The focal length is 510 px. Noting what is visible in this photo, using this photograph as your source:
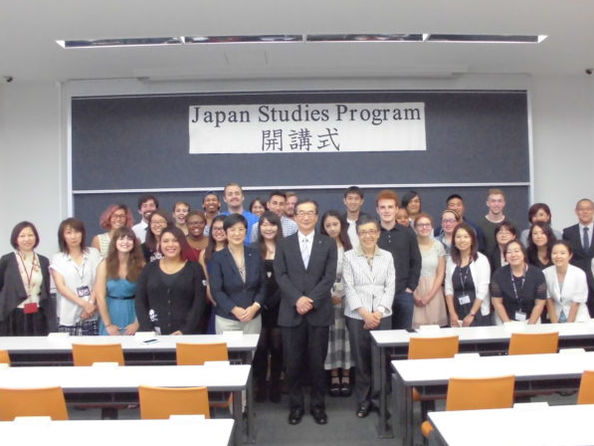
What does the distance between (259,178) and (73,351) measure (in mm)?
3548

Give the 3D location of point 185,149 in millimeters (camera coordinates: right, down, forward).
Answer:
(-1353, -890, 6276)

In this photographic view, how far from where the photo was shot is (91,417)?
3.85 metres

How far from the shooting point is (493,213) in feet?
15.8

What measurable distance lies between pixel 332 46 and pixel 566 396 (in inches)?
151

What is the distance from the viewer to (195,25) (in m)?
4.68

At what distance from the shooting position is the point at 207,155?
628 centimetres

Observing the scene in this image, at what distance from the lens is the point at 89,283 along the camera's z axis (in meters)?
4.05

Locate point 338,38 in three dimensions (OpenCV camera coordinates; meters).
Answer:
(0.42, -1.84, 5.09)

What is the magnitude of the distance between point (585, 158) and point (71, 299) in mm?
6162

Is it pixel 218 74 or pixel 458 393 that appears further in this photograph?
pixel 218 74

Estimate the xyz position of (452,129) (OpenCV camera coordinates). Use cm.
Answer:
(192, -115, 630)

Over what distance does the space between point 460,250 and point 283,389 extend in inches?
73.3

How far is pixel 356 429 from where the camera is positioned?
3.52 metres

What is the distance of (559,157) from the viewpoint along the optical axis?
6.49 meters

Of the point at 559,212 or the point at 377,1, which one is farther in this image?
the point at 559,212

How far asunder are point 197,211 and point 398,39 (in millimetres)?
2647

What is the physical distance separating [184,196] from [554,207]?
15.3 ft

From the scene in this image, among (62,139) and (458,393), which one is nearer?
(458,393)

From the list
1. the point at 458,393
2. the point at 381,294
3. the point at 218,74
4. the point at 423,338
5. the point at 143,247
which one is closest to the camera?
the point at 458,393

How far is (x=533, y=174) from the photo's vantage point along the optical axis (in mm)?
6361

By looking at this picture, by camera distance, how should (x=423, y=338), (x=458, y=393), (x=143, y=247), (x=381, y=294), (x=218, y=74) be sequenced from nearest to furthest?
(x=458, y=393) < (x=423, y=338) < (x=381, y=294) < (x=143, y=247) < (x=218, y=74)

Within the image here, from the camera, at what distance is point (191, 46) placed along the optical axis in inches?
206
